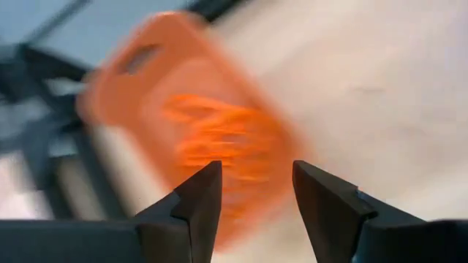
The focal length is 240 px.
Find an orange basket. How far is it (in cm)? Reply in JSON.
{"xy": [170, 91], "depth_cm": 21.7}
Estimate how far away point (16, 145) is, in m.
0.232
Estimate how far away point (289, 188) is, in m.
0.191
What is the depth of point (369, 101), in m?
0.181
